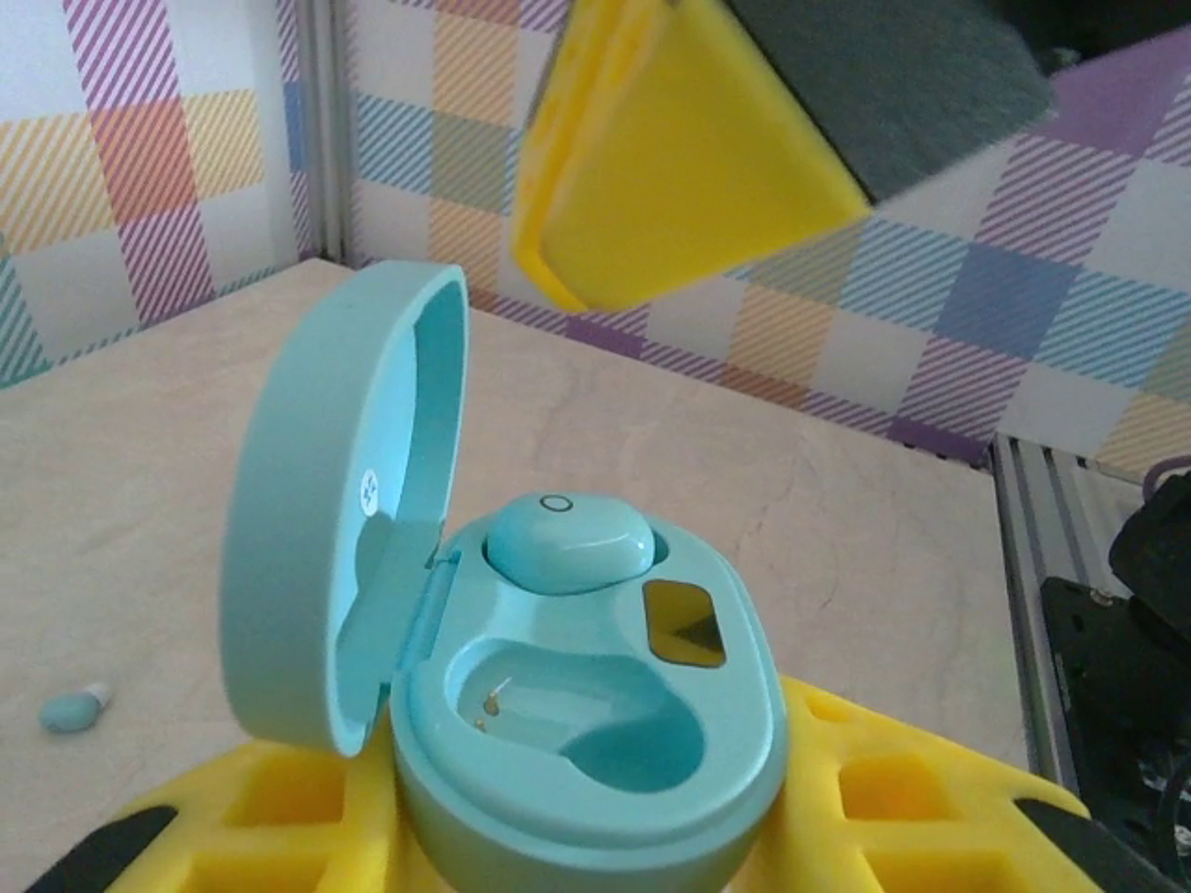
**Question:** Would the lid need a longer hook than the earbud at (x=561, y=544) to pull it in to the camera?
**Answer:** no

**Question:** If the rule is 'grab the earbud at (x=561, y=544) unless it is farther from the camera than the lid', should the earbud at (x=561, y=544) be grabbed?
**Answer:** no

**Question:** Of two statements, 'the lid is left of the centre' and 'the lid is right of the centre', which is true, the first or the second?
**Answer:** the first

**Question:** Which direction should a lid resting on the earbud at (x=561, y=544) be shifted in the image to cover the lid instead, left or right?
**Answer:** left

